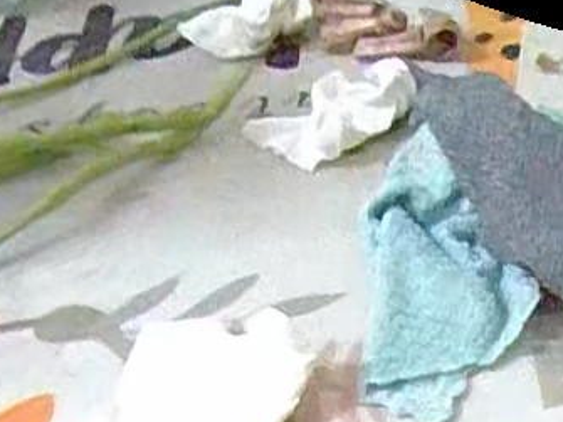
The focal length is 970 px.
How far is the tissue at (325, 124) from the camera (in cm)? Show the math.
Edge pixels: (258, 147), (408, 64)
Actual span: about 8.3 cm
Span in pixels = sqrt((408 - 258)^2 + (147 - 64)^2) = 171 px
Distance from the camera = focal length * actual span / span in pixels = 970 * 8.3 / 171 = 47.1 cm
